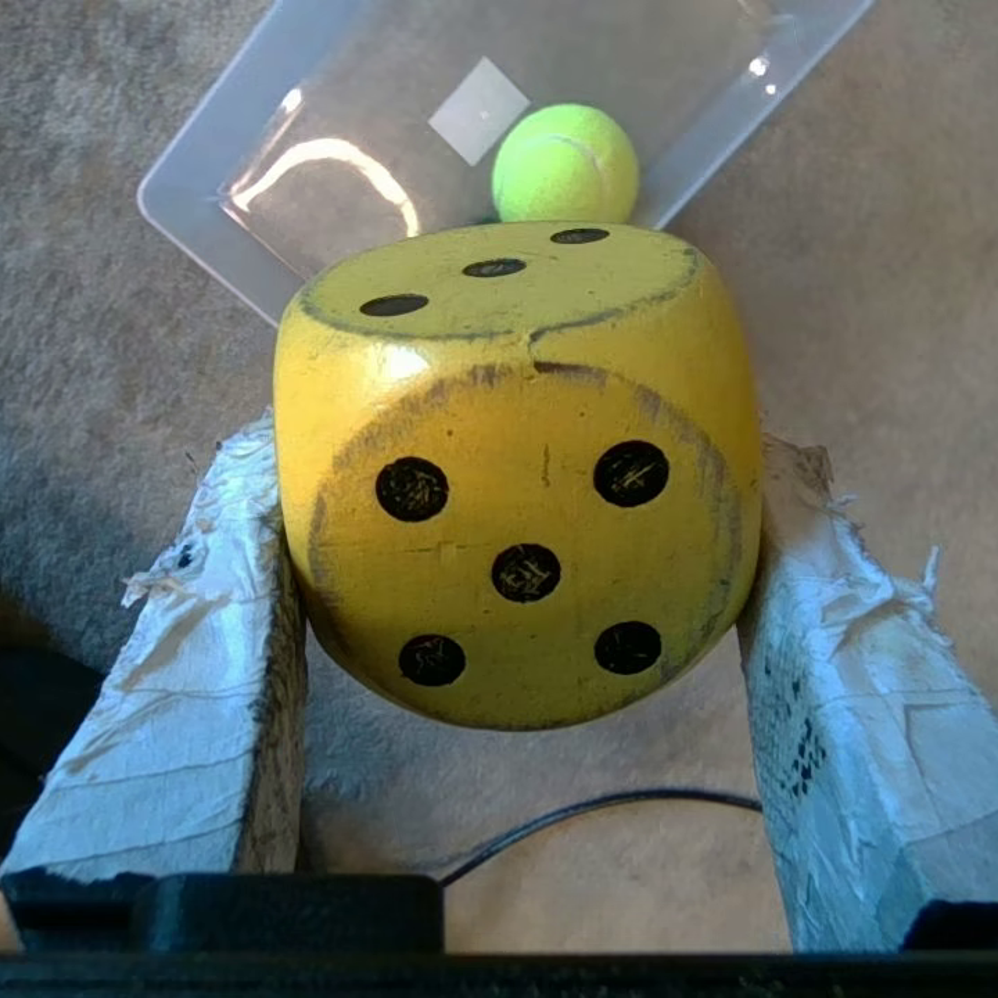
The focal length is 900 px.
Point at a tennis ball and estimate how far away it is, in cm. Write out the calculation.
Location: (564, 164)
Edges: (495, 162), (638, 164)
Apparent size = √((638 - 495)² + (164 - 162)²) = 143 px
Real size ≈ 6.2 cm
Distance = focal length × real size / apparent size = 900 × 6.2 / 143 = 39.0 cm
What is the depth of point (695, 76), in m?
0.424
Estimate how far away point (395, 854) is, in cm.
56.8
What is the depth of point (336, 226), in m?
0.447
